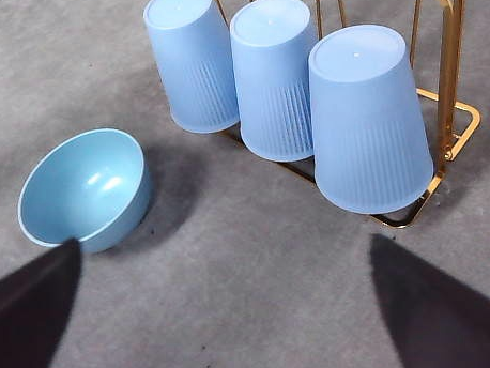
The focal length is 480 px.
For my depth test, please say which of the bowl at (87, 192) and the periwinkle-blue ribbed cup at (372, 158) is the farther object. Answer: The bowl
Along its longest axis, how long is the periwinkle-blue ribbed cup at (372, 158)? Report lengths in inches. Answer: 4.9 inches
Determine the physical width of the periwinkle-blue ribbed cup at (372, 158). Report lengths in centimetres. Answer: 6.7 centimetres
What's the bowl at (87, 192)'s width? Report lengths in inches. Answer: 4.6 inches
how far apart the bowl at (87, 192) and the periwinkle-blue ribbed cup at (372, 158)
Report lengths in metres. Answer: 0.287 metres
